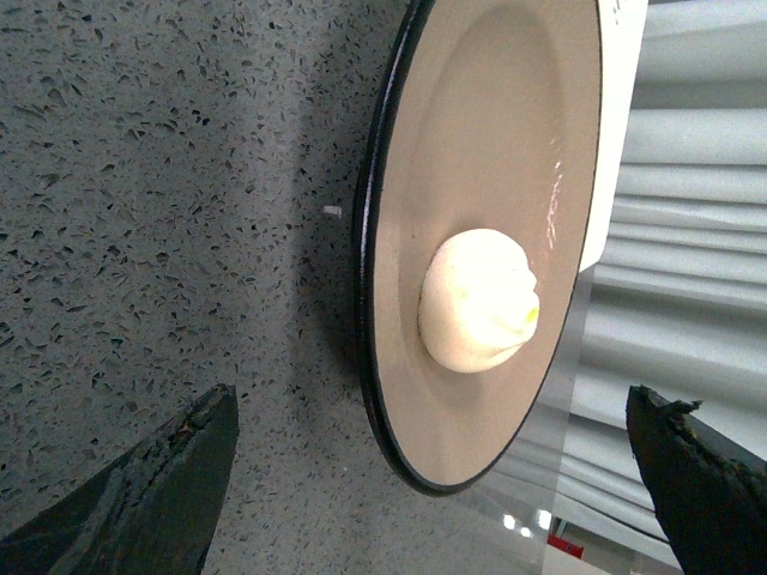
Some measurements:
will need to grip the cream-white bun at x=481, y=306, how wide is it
4.5 cm

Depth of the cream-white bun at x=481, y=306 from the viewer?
17.3 cm

